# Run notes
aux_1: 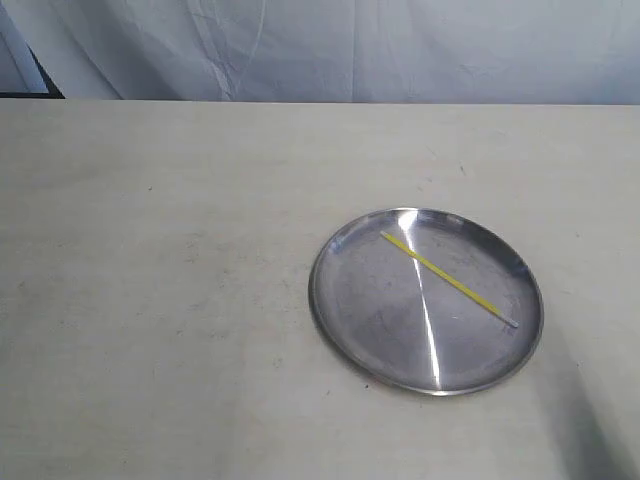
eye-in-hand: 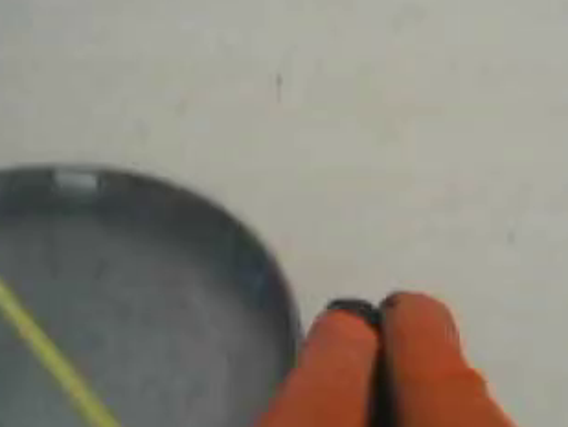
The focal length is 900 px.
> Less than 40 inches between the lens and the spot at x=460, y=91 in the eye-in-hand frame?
Yes
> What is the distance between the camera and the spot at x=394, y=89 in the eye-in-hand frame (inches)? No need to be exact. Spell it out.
Twenty inches
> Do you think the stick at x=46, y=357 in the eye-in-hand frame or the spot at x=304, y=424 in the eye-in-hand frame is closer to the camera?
The spot at x=304, y=424 in the eye-in-hand frame
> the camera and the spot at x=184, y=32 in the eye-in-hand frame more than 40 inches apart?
No
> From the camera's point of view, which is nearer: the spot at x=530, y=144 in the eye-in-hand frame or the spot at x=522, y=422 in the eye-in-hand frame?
The spot at x=522, y=422 in the eye-in-hand frame
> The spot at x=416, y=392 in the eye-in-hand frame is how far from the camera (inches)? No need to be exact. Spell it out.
Four inches
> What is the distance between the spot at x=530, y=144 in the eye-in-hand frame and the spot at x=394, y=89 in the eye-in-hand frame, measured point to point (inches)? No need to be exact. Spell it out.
Four inches
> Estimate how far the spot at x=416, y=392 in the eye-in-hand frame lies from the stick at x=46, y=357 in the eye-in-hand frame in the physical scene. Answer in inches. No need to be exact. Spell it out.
Twelve inches
